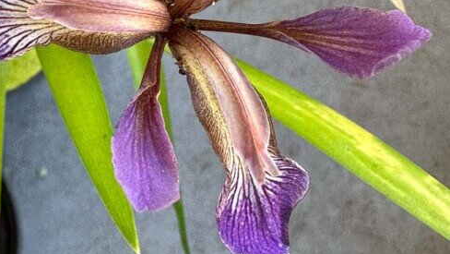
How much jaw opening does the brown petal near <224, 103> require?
approx. 11 millimeters

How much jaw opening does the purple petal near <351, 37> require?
approx. 12 millimeters

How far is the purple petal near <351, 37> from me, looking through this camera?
approx. 179 millimeters

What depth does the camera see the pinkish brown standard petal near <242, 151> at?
approx. 171 millimeters

